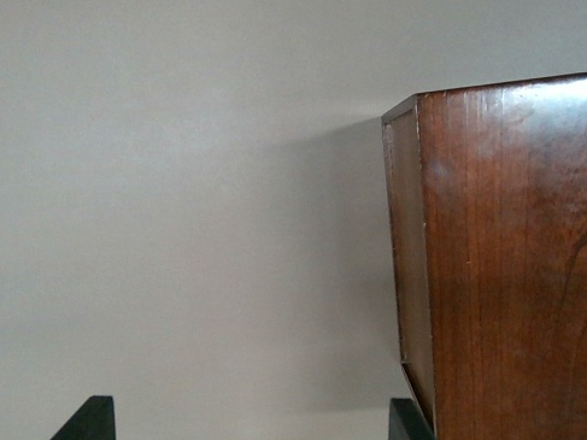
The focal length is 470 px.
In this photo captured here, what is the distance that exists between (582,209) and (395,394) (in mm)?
375

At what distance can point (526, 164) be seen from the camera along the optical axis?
1.330 ft

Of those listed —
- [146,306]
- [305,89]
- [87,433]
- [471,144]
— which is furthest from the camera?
[146,306]

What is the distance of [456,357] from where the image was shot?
42.9 centimetres

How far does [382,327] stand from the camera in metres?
0.646

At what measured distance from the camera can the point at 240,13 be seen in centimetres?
60.6

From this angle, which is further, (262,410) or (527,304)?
(262,410)

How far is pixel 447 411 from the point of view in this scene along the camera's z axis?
0.436 meters

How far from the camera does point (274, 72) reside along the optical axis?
24.12 inches

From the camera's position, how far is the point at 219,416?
67.4cm

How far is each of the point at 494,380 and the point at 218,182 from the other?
0.405 meters

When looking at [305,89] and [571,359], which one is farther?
[305,89]

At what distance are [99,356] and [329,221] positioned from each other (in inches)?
15.45

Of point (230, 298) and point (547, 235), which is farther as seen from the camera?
point (230, 298)

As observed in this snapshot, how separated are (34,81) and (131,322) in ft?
1.170

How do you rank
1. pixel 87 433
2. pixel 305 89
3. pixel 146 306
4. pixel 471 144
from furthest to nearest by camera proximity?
pixel 146 306 → pixel 305 89 → pixel 471 144 → pixel 87 433

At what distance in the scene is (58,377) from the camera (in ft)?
2.226

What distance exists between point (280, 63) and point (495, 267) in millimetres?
368

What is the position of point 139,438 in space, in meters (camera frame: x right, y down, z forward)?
(-0.235, 0.332, 0.685)

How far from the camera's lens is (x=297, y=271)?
2.108ft

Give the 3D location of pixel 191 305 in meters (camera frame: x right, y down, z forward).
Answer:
(-0.146, 0.122, 0.656)

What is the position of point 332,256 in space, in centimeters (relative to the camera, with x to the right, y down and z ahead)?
(5.2, 5.0, 63.8)

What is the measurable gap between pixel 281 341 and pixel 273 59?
38.1 centimetres
